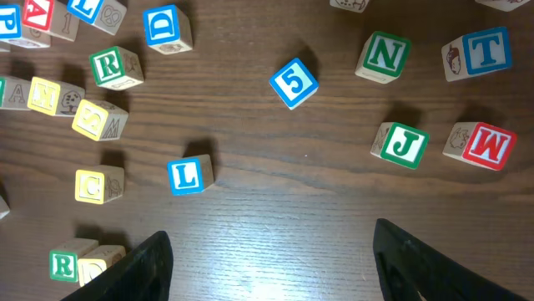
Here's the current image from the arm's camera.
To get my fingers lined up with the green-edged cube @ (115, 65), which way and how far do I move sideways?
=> left 5.2 in
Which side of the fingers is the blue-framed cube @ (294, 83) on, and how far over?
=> right 0.9 in
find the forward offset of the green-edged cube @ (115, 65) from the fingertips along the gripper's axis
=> 6.8 in
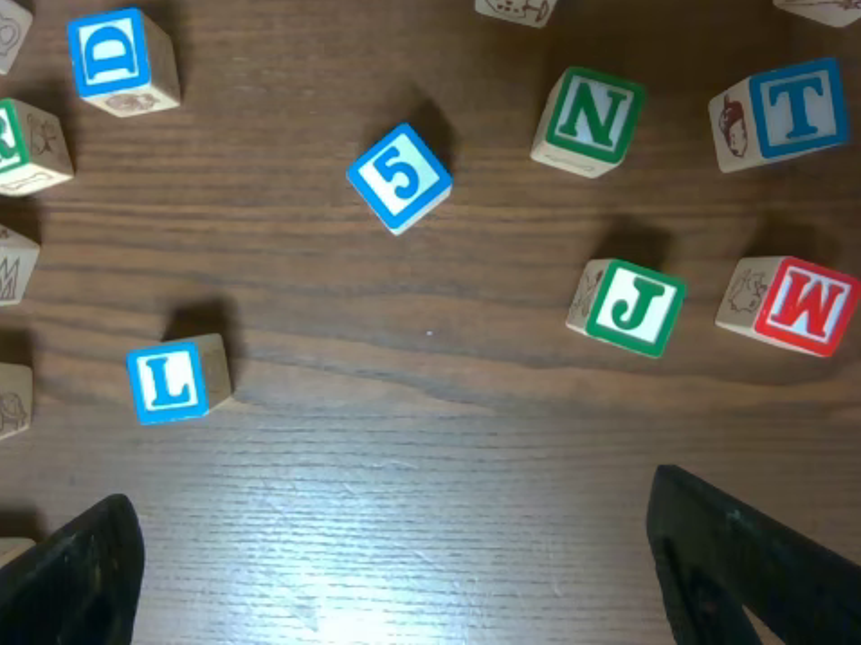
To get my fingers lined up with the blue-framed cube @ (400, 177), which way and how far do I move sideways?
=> right 0.3 in
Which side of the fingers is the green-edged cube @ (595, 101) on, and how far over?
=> right 3.1 in
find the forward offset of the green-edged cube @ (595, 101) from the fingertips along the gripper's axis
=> 6.0 in
